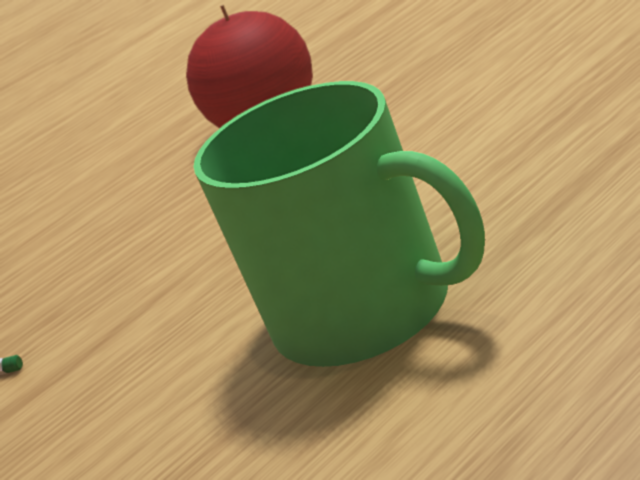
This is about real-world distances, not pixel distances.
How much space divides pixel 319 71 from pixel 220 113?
0.114m

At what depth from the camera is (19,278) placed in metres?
0.661

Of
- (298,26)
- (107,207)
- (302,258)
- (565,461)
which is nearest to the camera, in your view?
(565,461)

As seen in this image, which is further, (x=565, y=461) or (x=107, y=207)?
(x=107, y=207)

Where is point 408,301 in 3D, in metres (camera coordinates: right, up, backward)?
(0.037, -0.026, -0.472)

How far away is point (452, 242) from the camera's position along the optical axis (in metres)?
0.530

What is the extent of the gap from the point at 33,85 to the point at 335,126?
54.7cm

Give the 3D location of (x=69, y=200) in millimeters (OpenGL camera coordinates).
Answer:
(-165, 26, -735)

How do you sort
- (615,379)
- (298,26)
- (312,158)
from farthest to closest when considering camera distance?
1. (298,26)
2. (312,158)
3. (615,379)

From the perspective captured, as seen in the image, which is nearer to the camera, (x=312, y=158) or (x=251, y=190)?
(x=251, y=190)

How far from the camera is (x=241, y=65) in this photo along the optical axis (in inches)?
26.38

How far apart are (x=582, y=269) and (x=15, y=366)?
285mm

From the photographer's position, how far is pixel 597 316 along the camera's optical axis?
17.58 inches

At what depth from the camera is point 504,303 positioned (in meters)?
0.475

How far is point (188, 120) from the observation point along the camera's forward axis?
0.782 meters

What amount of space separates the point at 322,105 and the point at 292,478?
170 millimetres

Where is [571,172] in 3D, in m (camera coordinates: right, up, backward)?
(0.123, 0.033, -0.546)

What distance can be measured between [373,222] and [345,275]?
0.025 meters

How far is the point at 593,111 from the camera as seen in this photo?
0.590 metres

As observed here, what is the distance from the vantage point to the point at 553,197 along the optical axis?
1.747 feet

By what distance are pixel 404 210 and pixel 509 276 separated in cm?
6.2

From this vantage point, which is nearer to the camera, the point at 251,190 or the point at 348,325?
the point at 251,190

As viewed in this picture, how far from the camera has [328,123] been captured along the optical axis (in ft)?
1.666
